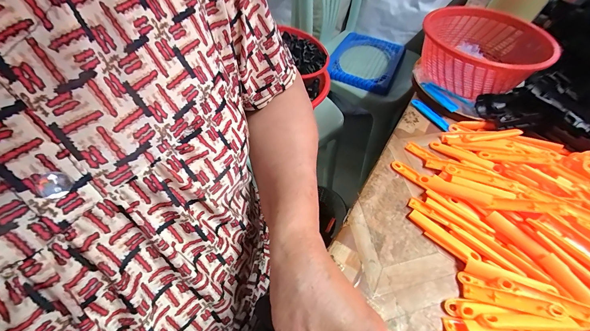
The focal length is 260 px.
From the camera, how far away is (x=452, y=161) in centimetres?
34.3

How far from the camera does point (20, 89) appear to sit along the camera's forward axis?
0.389 feet

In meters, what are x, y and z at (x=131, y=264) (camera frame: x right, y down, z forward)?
(-0.103, 0.063, 0.167)

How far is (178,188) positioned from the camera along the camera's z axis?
0.183 metres

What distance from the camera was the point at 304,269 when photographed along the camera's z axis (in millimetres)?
181

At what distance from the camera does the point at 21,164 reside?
121mm

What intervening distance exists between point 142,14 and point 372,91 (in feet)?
2.795

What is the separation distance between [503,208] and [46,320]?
0.385m

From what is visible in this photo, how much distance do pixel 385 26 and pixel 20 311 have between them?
1.231 m

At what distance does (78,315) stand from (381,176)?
301 mm

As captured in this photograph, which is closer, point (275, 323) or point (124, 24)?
point (124, 24)

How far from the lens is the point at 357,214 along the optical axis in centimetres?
29.5

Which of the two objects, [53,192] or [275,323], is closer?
[53,192]

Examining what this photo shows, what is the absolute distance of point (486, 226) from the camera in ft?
0.936

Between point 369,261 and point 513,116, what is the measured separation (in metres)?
0.297

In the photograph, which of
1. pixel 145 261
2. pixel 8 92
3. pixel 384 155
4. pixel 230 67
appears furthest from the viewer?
pixel 384 155

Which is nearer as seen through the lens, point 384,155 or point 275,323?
point 275,323

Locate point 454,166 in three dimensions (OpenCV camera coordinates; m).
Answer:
(0.196, 0.001, 0.325)

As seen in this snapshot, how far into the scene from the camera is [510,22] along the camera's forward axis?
1.396 feet

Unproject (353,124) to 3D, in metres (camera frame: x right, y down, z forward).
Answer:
(0.307, -0.213, 1.380)

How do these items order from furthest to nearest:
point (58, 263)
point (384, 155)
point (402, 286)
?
point (384, 155) > point (402, 286) > point (58, 263)

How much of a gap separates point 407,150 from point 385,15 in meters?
0.922

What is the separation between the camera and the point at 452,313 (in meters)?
0.240
